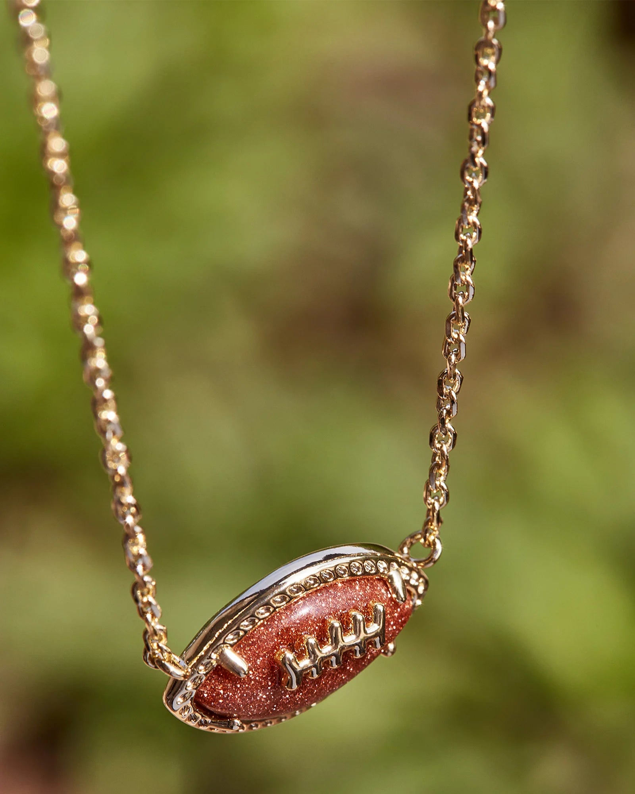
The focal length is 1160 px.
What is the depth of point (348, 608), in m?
0.062
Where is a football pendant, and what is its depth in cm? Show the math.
Location: (294, 637)
Opposite edges: (175, 714), (413, 563)
Size in the image = √((413 - 175)² + (714 - 563)²) = 282 px
True size ≈ 1.5 cm
Distance from the camera = focal length × true size / size in the image = 1160 × 1.5 / 282 = 6.2 cm
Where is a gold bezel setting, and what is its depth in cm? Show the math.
Location: (270, 603)
Opposite edges: (163, 701), (387, 548)
Size in the image = √((387 - 163)² + (701 - 548)²) = 271 px
True size ≈ 1.4 cm
Distance from the camera = focal length × true size / size in the image = 1160 × 1.4 / 271 = 6.0 cm
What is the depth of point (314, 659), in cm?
6.1
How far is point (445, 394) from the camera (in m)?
0.066
